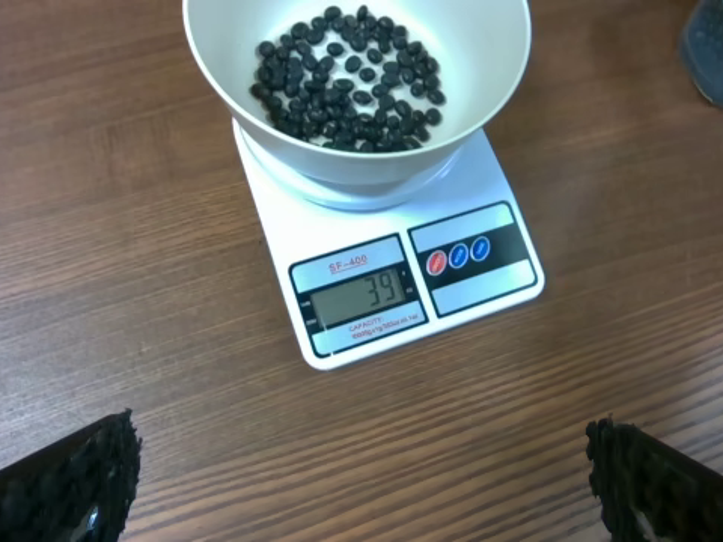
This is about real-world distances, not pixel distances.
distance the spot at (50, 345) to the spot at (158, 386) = 6.5 cm
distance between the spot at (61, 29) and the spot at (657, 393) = 46.0 cm
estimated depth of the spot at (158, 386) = 27.5 cm
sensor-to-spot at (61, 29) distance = 33.9 cm
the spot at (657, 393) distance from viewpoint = 29.5 cm
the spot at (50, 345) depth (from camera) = 27.7 cm
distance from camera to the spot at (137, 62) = 33.6 cm
